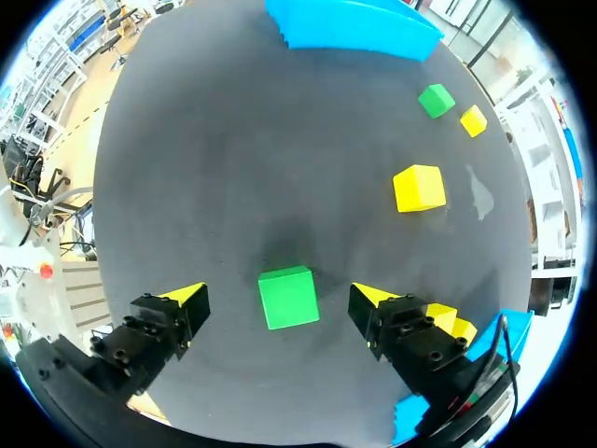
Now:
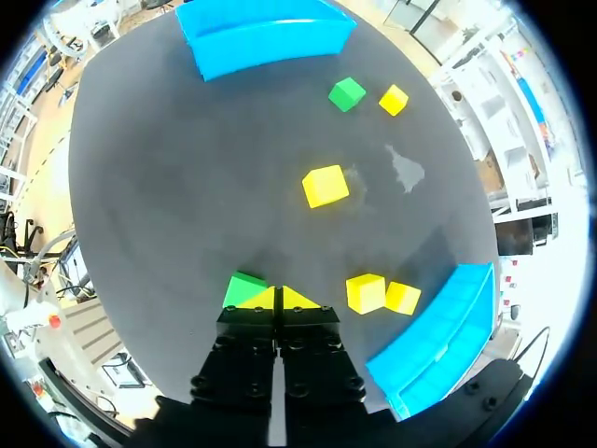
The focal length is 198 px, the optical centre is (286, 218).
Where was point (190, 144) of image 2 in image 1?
[263, 104]
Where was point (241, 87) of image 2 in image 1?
[328, 64]
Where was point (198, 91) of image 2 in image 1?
[280, 58]
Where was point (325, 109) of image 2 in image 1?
[414, 110]
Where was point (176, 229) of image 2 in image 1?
[223, 197]
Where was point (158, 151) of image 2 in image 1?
[220, 104]
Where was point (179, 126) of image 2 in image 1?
[252, 84]
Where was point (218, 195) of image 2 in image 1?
[289, 168]
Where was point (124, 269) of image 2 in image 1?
[139, 232]
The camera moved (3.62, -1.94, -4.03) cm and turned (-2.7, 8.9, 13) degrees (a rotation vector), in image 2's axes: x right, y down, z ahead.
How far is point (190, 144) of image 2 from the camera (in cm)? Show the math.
Same point in image 1: (263, 104)
Lens distortion: too large to triangulate
Estimated depth ~ 18.2 cm
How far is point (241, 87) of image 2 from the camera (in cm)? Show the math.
Same point in image 1: (328, 64)
Lens distortion: too large to triangulate
Estimated depth ~ 19.7 cm
